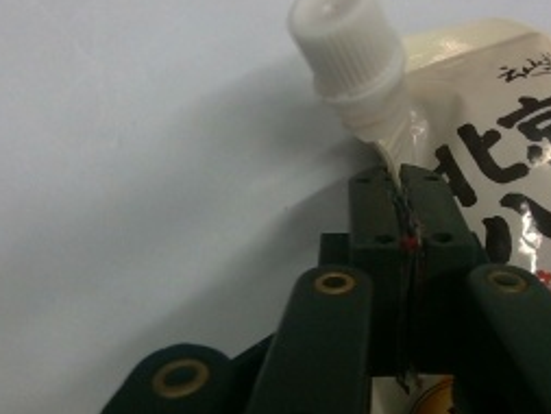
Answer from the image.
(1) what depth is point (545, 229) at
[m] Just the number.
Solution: 0.089
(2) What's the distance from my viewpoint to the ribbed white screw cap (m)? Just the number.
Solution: 0.072
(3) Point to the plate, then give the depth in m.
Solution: Plate not found
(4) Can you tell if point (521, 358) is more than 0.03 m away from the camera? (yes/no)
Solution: Yes
